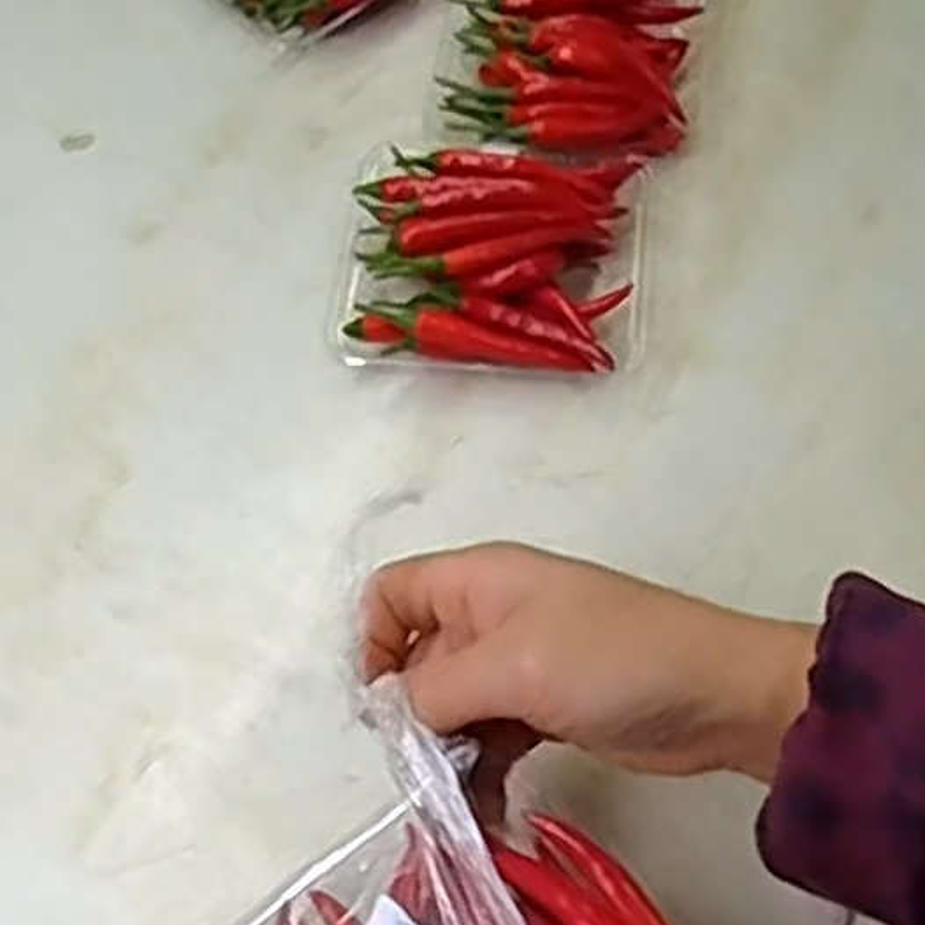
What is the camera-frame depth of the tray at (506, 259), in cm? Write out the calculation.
Opposite edges: (350, 259), (638, 259)
Physical size across the view ≈ 12.0 cm
Size in the image = 638 − 350 = 288 px
Focal length ≈ 1260 px
Distance from the camera = focal length × physical size / size in the image = 1260 × 12.0 / 288 = 52.5 cm
